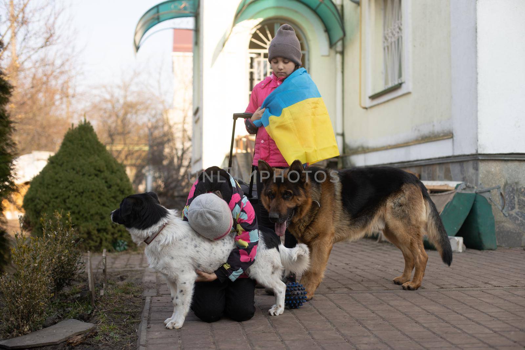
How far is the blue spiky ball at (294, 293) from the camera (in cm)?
393.6
